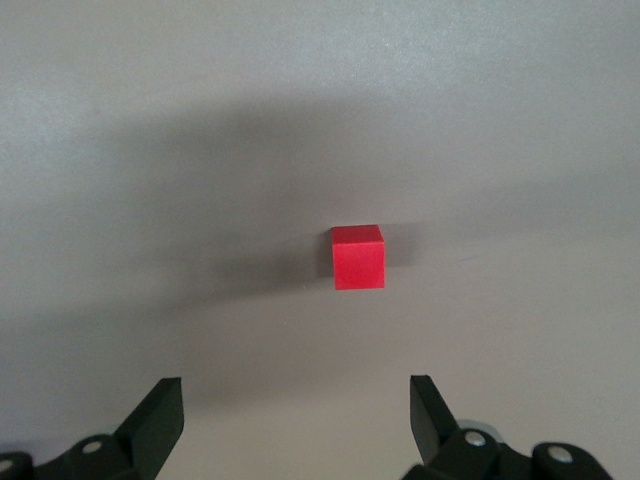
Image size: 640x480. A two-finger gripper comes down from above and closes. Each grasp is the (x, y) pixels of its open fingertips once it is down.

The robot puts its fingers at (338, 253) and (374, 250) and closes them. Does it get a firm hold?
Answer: No

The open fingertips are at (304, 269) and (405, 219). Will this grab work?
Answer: Yes

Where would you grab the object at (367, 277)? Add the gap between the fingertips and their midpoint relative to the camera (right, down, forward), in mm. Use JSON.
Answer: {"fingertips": [[318, 253], [395, 250]], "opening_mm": 58, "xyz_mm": [26, 8, 290]}

